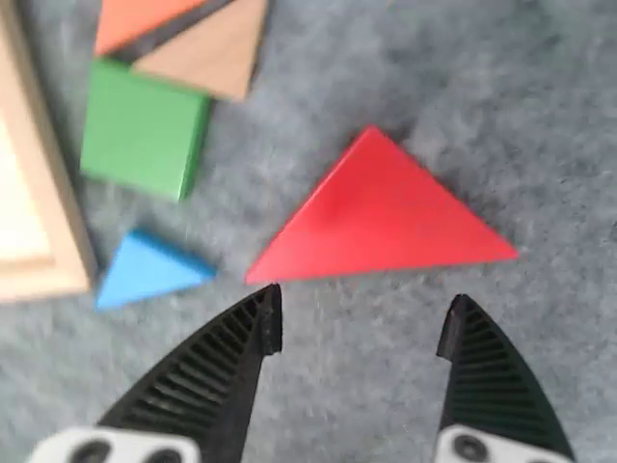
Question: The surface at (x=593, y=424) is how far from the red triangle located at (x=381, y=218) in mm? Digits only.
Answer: 133

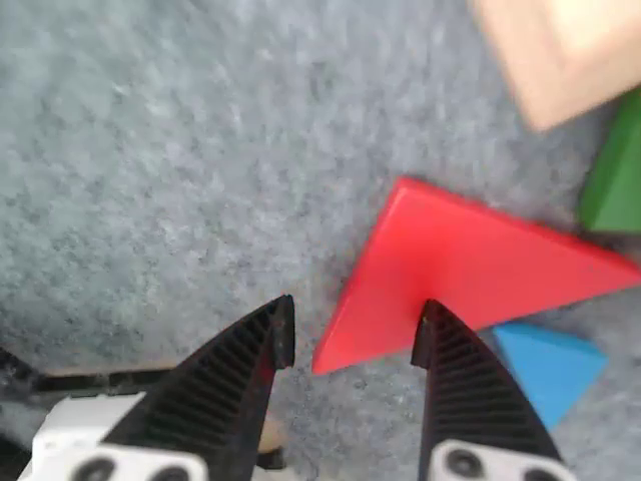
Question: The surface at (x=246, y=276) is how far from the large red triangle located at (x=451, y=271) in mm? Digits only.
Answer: 56

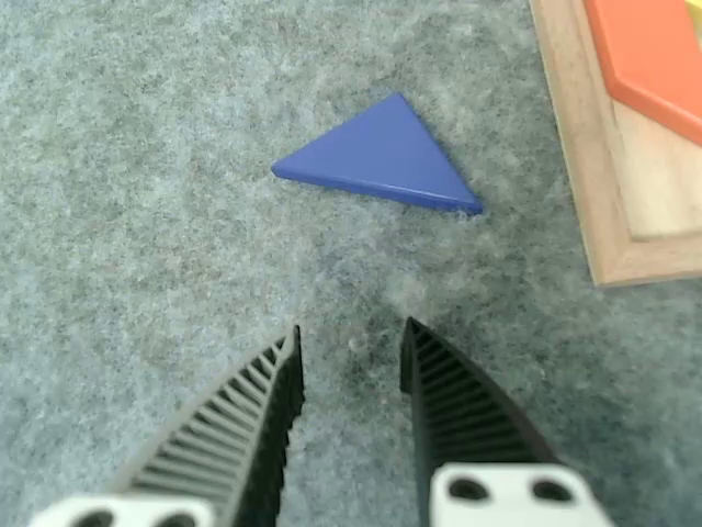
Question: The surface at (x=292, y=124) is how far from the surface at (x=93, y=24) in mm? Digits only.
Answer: 99

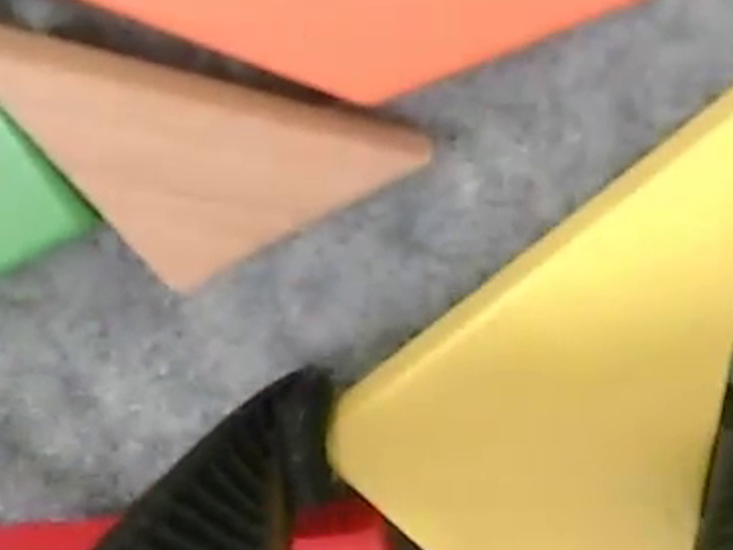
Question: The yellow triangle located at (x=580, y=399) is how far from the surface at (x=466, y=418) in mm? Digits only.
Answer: 15

